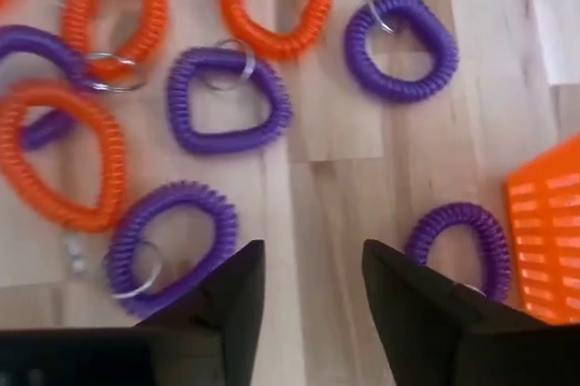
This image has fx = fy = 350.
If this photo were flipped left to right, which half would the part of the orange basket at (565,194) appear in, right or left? left
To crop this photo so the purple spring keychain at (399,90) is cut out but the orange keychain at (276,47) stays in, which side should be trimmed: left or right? right
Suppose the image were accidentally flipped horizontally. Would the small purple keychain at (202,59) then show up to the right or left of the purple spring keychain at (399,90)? right
